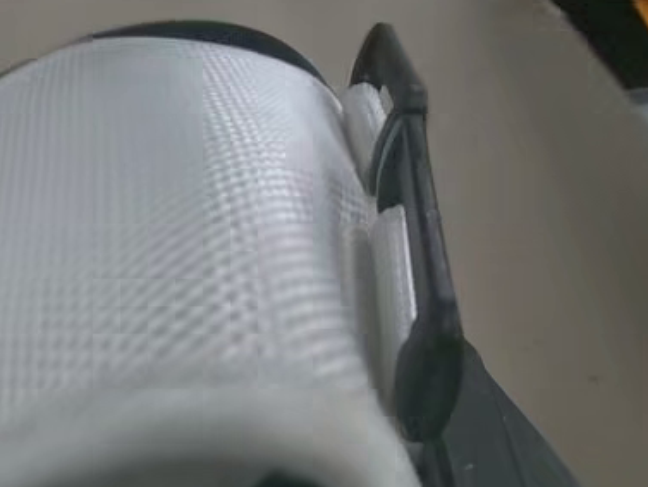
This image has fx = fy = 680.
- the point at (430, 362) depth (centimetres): 6
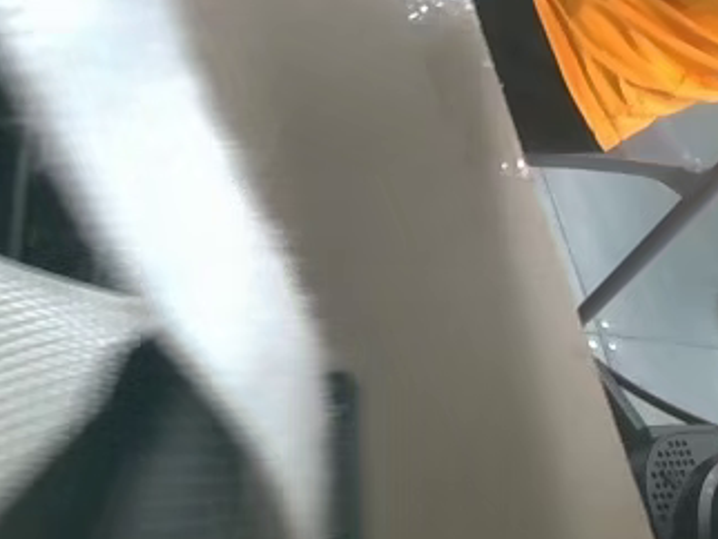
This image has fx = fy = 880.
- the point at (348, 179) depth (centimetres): 23
